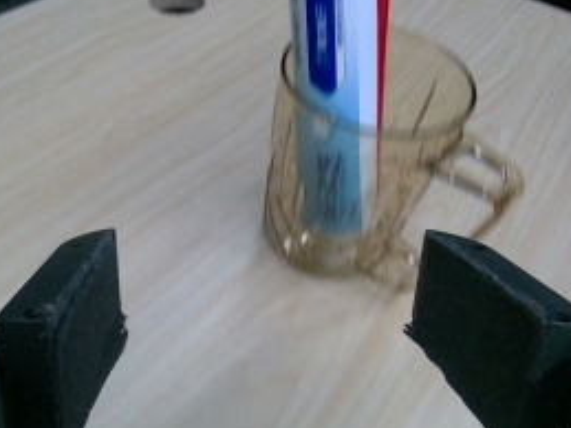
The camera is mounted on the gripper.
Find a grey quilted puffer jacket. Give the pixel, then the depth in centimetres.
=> There isn't a grey quilted puffer jacket in this view.
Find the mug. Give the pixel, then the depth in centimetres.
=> <360, 173>, 20.1 cm
